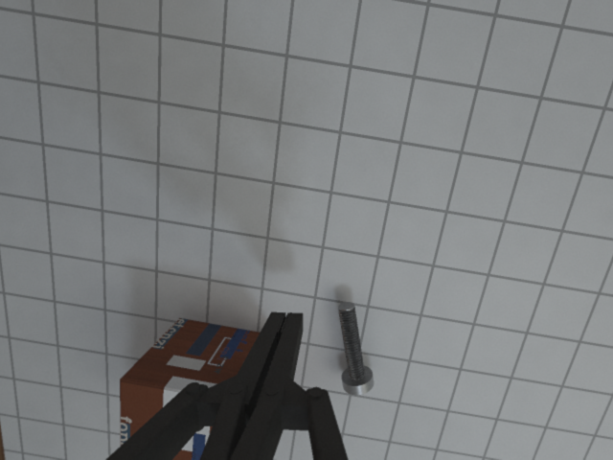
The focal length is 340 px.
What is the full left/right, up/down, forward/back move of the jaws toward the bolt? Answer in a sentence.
The fingertips will meet the bolt after a gripper-frame move of 0.035 m to the right, 0.042 m down and 0.015 m forward.
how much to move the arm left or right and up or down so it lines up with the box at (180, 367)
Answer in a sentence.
Before approaching the box, the arm must first move 0.052 m to the left and 0.020 m down.
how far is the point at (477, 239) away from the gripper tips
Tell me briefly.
Distance from the fingertips to the point at (477, 239): 0.112 m.
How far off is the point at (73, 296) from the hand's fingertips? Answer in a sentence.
The Euclidean distance from the gripper fingertips to the point at (73, 296) is 0.142 m.
